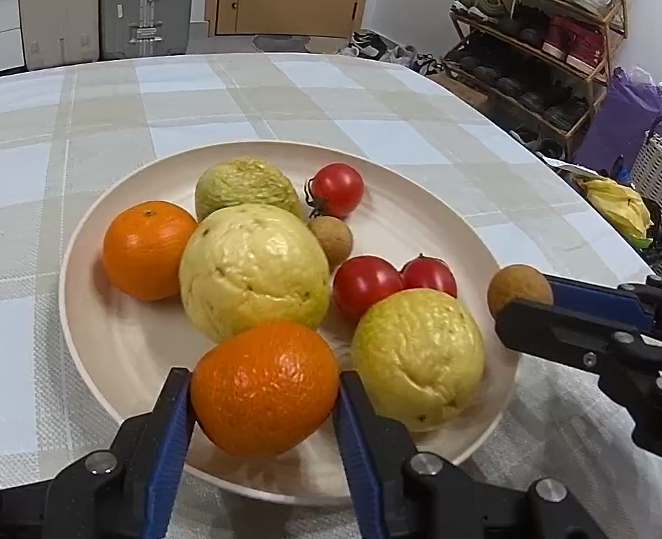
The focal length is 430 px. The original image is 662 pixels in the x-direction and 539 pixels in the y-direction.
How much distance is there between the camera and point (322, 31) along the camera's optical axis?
265.8 centimetres

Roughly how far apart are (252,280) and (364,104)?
0.37m

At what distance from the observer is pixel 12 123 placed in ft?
0.99

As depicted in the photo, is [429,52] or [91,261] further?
[429,52]

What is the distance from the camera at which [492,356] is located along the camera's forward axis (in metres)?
0.21

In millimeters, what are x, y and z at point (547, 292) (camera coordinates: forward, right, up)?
(183, 103, -11)

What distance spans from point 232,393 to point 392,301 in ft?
0.28

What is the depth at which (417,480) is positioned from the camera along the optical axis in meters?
0.07

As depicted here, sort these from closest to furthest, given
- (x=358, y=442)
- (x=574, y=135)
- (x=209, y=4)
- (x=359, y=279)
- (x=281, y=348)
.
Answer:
(x=358, y=442) → (x=281, y=348) → (x=359, y=279) → (x=574, y=135) → (x=209, y=4)

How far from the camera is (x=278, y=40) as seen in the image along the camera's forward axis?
2.46 metres

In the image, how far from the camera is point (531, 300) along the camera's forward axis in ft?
0.59

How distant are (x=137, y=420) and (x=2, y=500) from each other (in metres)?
0.04

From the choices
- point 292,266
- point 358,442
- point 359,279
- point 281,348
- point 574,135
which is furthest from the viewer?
point 574,135

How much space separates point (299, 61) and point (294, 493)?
541mm

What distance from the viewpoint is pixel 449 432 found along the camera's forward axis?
0.17 m

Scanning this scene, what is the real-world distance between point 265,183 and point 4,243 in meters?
0.17

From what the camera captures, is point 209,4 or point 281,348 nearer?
point 281,348

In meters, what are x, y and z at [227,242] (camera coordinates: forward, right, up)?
(0.155, -0.038, 0.010)

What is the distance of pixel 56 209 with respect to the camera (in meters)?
0.24

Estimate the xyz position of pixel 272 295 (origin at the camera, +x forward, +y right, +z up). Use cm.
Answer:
(15.3, -2.1, -0.9)

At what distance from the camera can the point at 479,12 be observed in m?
1.64

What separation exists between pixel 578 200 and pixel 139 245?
46.0cm

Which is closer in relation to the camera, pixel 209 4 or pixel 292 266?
pixel 292 266
